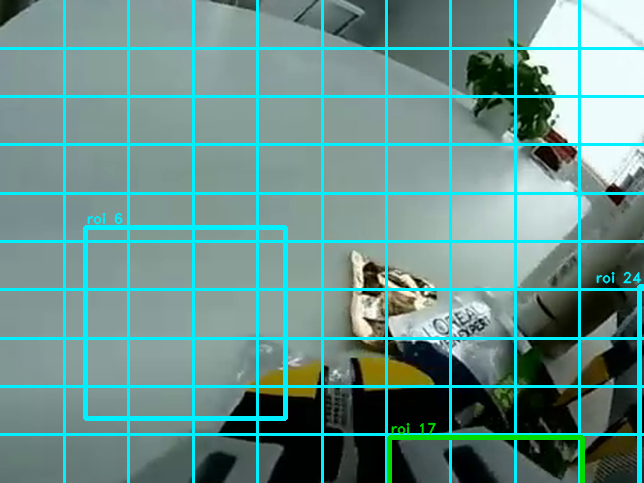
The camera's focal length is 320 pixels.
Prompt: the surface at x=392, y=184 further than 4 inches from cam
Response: yes

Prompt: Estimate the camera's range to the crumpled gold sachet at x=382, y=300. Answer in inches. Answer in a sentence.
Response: The camera is separated from the crumpled gold sachet at x=382, y=300 by 6.6 inches.

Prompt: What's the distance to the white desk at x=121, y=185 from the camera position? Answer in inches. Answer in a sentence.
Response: Along the camera's viewing axis, the white desk at x=121, y=185 is 5.8 inches out.

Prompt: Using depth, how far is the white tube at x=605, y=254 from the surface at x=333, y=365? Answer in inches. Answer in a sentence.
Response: Taking depth into account, the white tube at x=605, y=254 and the surface at x=333, y=365 are 6.8 inches apart.

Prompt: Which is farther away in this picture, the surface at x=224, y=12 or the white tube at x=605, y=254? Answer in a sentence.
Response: Depth comparison of the surface at x=224, y=12 and the white tube at x=605, y=254: the farther is the surface at x=224, y=12.

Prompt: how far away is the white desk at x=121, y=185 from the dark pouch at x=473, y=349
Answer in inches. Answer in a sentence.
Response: The straight-line distance between the dark pouch at x=473, y=349 and the white desk at x=121, y=185 is 8.8 inches.

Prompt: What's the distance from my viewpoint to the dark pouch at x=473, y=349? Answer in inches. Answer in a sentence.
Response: The z-distance from the camera to the dark pouch at x=473, y=349 is 6.5 inches.

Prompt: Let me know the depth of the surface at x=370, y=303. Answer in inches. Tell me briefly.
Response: The depth of the surface at x=370, y=303 is 6.4 inches.

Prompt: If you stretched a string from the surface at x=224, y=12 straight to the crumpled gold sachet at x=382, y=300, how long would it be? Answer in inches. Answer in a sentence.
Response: A straight line from the surface at x=224, y=12 to the crumpled gold sachet at x=382, y=300 would be 31.6 inches long.

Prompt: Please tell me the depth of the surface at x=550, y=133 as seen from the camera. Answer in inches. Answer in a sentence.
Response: Looking through the camera, the surface at x=550, y=133 is about 51.7 inches away.

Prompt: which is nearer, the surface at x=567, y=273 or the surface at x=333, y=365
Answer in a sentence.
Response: Comparing the surface at x=567, y=273 and the surface at x=333, y=365, the smaller distance from the camera belongs to the surface at x=333, y=365.

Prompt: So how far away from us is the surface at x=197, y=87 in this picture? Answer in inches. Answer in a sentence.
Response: By my estimate, the surface at x=197, y=87 is 10.3 inches from the camera.

